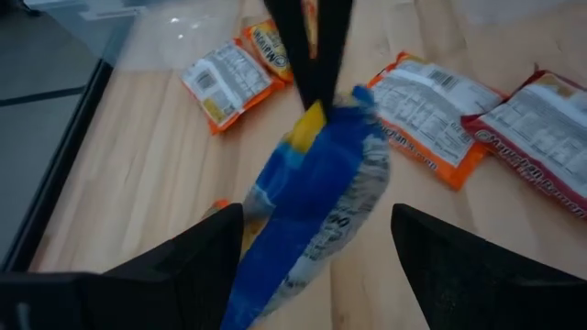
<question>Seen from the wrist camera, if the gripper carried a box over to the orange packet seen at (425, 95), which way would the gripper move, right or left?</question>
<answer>Right.</answer>
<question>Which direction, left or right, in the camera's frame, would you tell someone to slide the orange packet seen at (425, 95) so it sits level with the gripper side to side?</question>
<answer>Left.</answer>
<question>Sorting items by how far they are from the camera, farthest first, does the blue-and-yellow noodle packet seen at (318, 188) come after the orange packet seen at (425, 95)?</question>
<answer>Yes.</answer>
